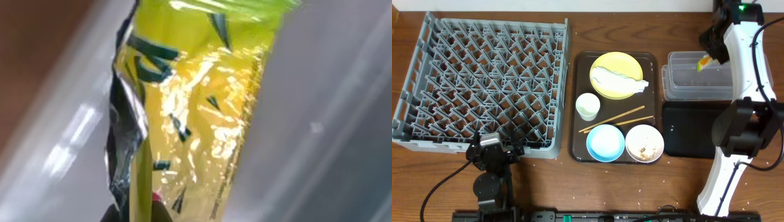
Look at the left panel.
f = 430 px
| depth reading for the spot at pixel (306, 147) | 24.3 centimeters. |
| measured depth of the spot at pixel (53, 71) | 22.7 centimeters. |
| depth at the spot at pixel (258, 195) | 24.5 centimeters. |
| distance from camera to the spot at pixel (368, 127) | 24.8 centimeters. |
